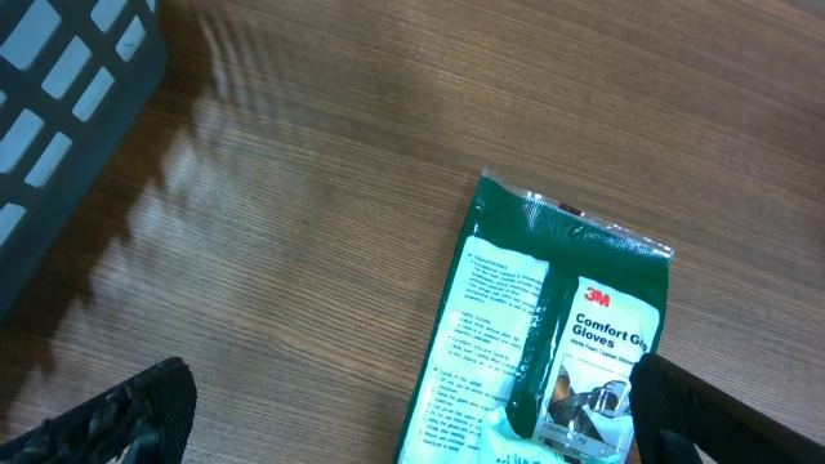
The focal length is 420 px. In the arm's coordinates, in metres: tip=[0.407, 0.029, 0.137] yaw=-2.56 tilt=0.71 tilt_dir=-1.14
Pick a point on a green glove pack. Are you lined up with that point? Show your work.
Green glove pack: at (551, 317)
Going straight down, the gripper lands at: (377, 353)
Gap right in the picture ≈ 0.098 m
Gap up in the picture ≈ 0.020 m
Picture right, in the arm's axes = (cos(yaw), sin(yaw)) = (cos(-2.56), sin(-2.56)) = (-0.836, -0.549)
Picture up, in the arm's axes = (-sin(yaw), cos(yaw)) = (0.549, -0.836)
Move = gap right × picture right + gap up × picture up = 0.098 × (-0.836, -0.549) + 0.020 × (0.549, -0.836) = (-0.071, -0.071) m
New position = tip + move = (0.407, 0.029) + (-0.071, -0.071) = (0.336, -0.042) m
Distance to move = √((-0.071)² + (-0.071)²) = 0.100 m
Lined up (within 0.02 m)? 0.100 ≥ 0.02, so no
